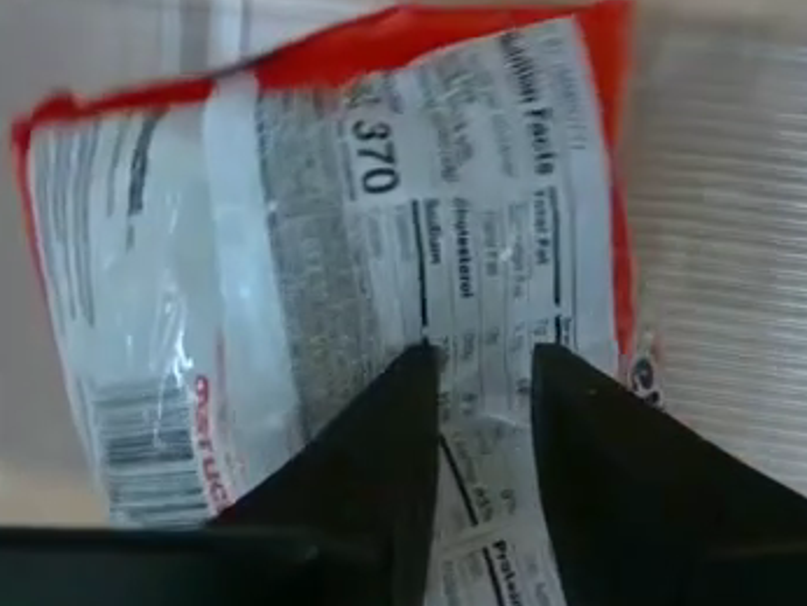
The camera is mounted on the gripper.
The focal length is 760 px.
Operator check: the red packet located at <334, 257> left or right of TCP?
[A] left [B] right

[A] left

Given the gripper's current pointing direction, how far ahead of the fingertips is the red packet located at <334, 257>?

0.009 m

